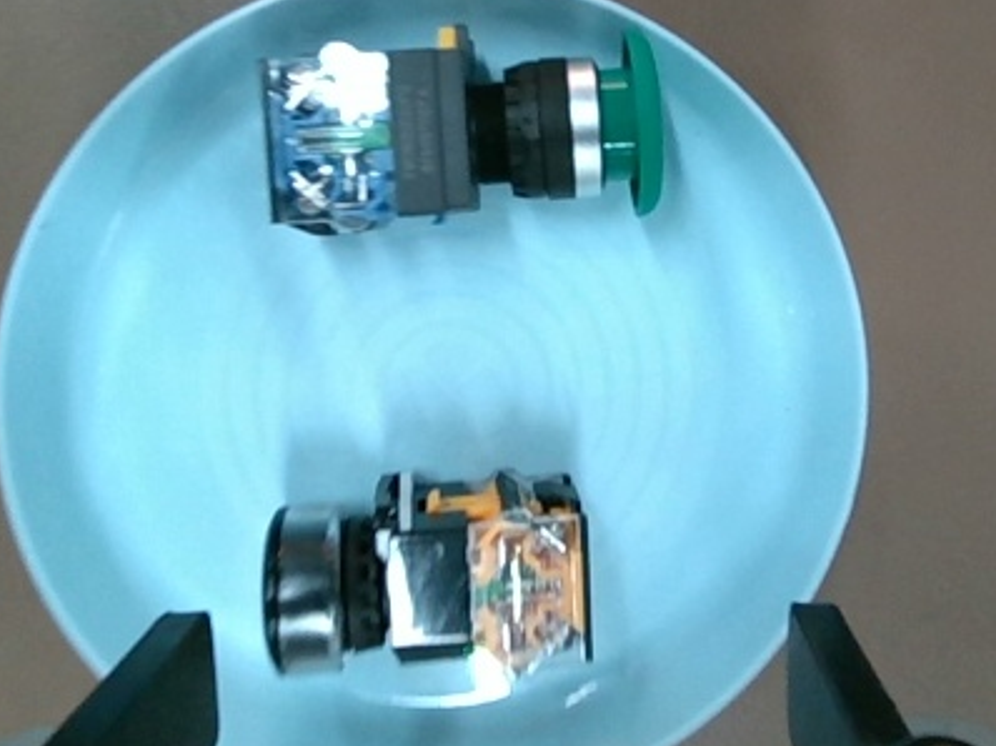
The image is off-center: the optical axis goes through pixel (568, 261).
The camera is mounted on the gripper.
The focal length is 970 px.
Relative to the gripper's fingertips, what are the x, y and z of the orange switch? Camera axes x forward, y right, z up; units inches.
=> (1.3, -0.5, 0.0)
